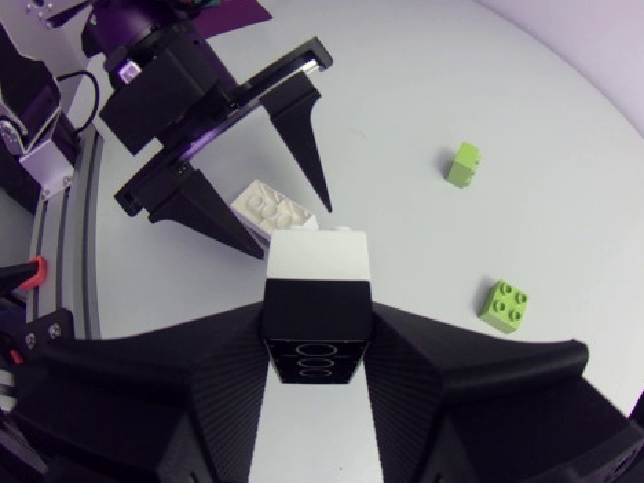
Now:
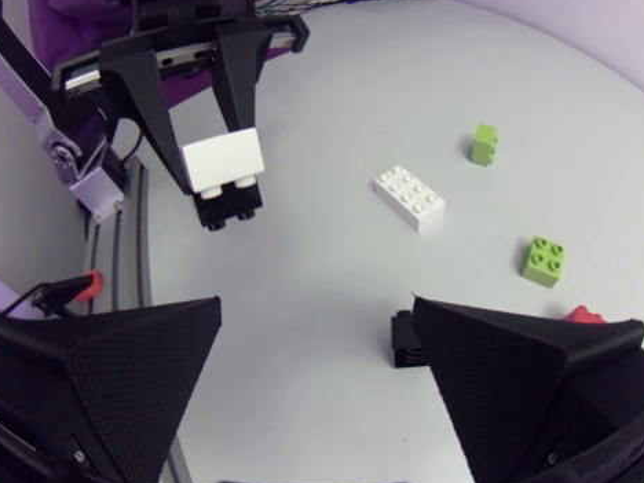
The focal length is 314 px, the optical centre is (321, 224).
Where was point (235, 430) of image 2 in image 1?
hidden
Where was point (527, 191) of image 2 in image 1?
[501, 224]
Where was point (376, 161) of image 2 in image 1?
[345, 164]
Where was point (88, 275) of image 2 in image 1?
[34, 262]
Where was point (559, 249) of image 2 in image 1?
[523, 299]
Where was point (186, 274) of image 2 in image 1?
[131, 268]
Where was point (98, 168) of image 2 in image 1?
[48, 141]
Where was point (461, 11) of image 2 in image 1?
[461, 5]
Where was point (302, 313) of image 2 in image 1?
hidden
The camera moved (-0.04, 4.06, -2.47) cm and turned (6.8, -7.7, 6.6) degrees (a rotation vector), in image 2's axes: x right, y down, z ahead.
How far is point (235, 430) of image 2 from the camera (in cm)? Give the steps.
Match in image 1: hidden, so can't triangulate
Estimated depth ~ 19.6 cm
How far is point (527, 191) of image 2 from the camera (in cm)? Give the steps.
Match in image 1: (501, 224)
Lens distortion: too large to triangulate
Estimated depth ~ 26.3 cm
